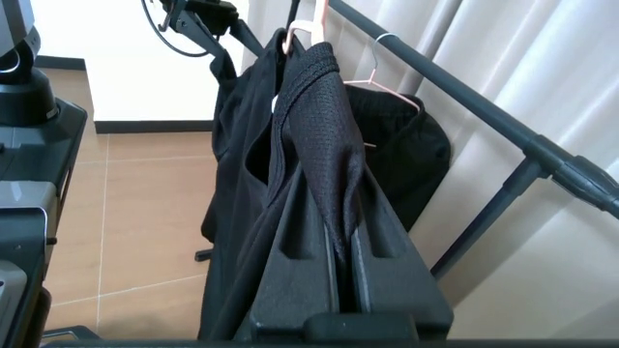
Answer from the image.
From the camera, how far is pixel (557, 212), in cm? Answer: 48.1
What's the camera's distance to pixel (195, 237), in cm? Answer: 142.0
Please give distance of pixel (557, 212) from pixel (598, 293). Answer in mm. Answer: 129
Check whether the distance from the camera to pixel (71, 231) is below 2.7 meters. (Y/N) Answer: Y
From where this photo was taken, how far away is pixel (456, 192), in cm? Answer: 67.1
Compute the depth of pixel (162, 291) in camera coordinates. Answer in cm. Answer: 120.7
